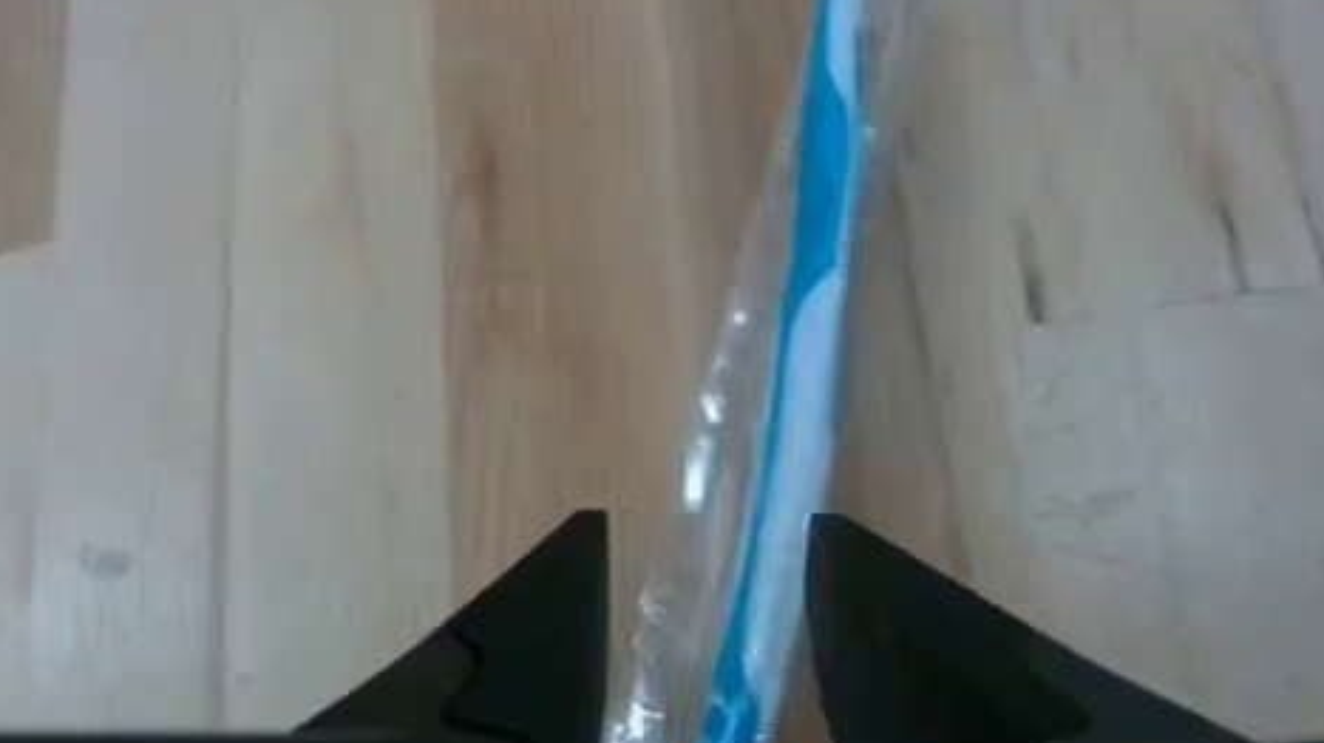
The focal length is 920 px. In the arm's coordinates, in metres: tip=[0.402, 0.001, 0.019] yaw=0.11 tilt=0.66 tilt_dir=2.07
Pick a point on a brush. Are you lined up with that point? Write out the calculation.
Brush: pixel (786, 443)
Where the gripper would land if lowered straight down: (743, 558)
Error right in the image ~ 0.007 m
Error up in the image ~ 0.016 m
Image right, in the arm's axes = (cos(yaw), sin(yaw)) = (cos(0.11), sin(0.11)) = (0.994, 0.110)
Image up, in the arm's axes = (-sin(yaw), cos(yaw)) = (-0.110, 0.994)
Move = error right * image right + error up * image up = 0.007 * (0.994, 0.110) + 0.016 * (-0.110, 0.994) = (0.005, 0.017) m
Target = tip + move = (0.402, 0.001) + (0.005, 0.017) = (0.407, 0.018) m
Length of the move = sqrt(0.005**2 + 0.017**2) = 0.018 m
Lined up (within 0.02 m)? 0.018 < 0.02, so yes
